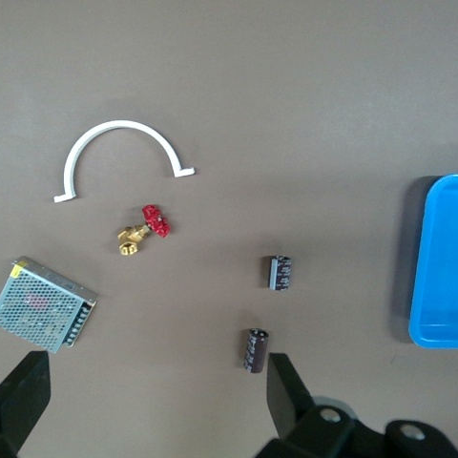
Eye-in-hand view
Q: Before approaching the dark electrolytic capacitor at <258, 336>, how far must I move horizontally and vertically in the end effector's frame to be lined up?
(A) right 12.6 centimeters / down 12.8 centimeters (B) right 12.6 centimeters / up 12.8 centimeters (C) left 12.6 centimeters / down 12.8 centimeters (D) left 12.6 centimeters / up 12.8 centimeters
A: A
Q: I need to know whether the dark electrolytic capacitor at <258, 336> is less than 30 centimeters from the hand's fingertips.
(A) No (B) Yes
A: A
